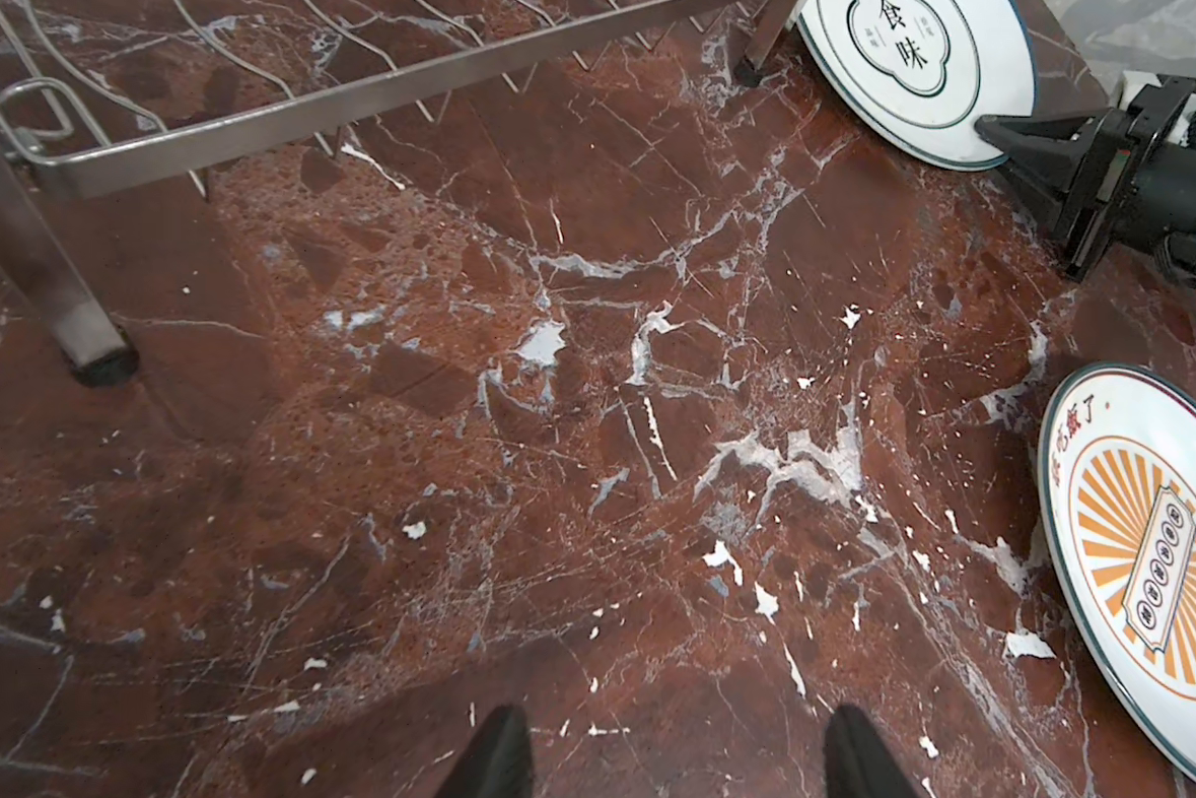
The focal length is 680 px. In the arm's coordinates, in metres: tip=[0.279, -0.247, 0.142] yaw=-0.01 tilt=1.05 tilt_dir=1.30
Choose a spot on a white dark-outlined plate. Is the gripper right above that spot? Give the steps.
White dark-outlined plate: pixel (1182, 571)
Going straight down, the gripper lands at: (489, 773)
Error right in the image ≈ 0.343 m
Error up in the image ≈ 0.084 m
Image right, in the arm's axes = (cos(yaw), sin(yaw)) = (cos(-0.01), sin(-0.01)) = (1.000, -0.010)
Image up, in the arm's axes = (-sin(yaw), cos(yaw)) = (0.010, 1.000)
Move = error right * image right + error up * image up = 0.343 * (1.000, -0.010) + 0.084 * (0.010, 1.000) = (0.344, 0.081) m
Target = tip + move = (0.279, -0.247) + (0.344, 0.081) = (0.623, -0.166) m
Distance to move = sqrt(0.344^2 + 0.081^2) = 0.353 m
Lined up (within 0.02 m)? 0.353 >= 0.02, so no
